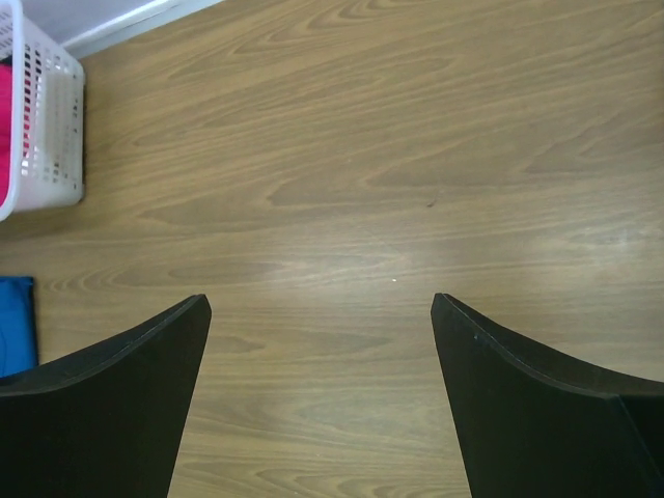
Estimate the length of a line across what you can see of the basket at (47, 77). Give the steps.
Physical span ≈ 20.7 cm
Opposite edges: (42, 32), (42, 208)
Apparent span = 208 - 32 = 176 px
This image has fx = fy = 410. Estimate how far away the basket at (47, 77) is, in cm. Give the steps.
Distance = focal length * physical span / apparent span = 410 * 20.7 / 176 = 48.2 cm
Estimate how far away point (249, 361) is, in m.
0.42
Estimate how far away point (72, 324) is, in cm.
54.0
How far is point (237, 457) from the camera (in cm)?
42.3
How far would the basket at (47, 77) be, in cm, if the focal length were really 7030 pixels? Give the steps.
Distance = focal length * physical span / apparent span = 7030 * 20.7 / 176 = 826.8 cm
